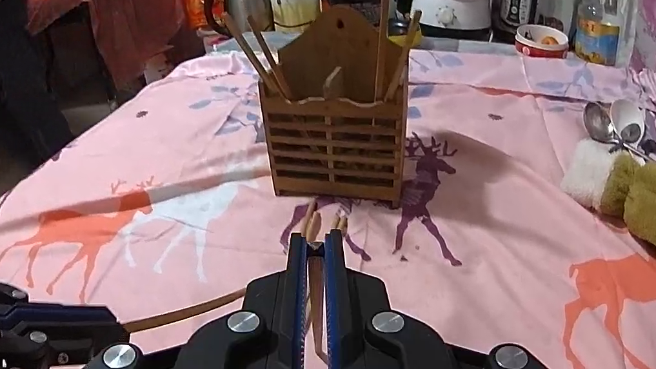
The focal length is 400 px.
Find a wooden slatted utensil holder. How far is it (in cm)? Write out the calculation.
Position in the image: (336, 139)
Endpoints: (326, 194), (340, 6)
Apparent size = sqrt((340 - 326)^2 + (194 - 6)^2) = 189 px
Actual size: about 20.2 cm
Depth = focal length * actual size / apparent size = 400 * 20.2 / 189 = 42.8 cm
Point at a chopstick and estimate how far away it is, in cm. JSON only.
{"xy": [400, 66], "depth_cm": 35.2}
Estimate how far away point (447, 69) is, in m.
0.69
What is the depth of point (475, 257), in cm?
33.8
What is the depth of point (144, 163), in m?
0.53
